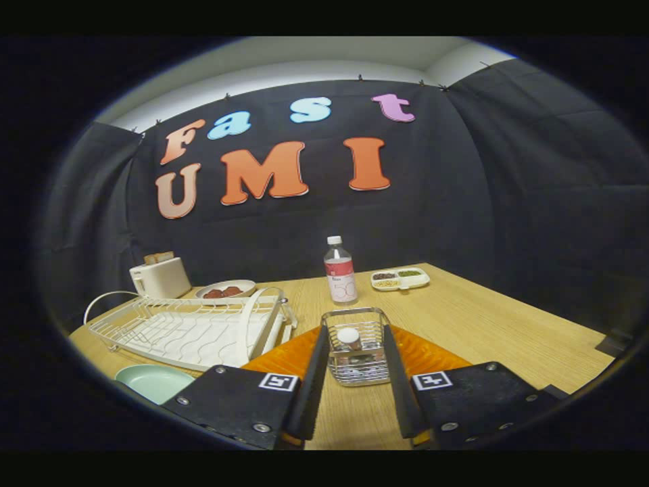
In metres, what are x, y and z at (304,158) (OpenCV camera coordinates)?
(-0.082, -0.369, 0.784)

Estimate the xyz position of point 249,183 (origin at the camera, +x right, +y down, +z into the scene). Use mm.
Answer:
(-294, -266, 799)

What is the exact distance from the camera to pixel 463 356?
0.672 ft

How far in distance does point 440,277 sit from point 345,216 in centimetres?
41.5

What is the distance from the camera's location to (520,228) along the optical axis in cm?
61.4

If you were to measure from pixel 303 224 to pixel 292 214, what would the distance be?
0.059 m

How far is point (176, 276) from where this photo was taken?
2.145 feet

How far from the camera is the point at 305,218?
2.652 ft

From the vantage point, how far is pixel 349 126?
30.10 inches

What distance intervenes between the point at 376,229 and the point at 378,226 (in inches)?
0.65

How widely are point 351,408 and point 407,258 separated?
0.726m

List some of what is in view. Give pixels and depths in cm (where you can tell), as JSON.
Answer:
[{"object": "pale green plate", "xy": [154, 382]}, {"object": "divided snack tray", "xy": [400, 278], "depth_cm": 57.0}, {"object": "orange mat", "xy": [289, 355]}, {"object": "bottle", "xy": [339, 270], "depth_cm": 47.8}, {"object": "wire basket", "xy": [357, 355]}, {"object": "white dish rack", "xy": [188, 328], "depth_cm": 39.5}]

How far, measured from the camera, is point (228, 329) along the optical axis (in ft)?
1.285

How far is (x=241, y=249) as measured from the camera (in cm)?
83.0

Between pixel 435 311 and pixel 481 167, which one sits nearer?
pixel 435 311

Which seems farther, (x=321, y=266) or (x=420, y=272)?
(x=321, y=266)

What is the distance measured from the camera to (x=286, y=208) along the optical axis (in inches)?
31.77

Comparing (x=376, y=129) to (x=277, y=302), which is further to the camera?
(x=376, y=129)
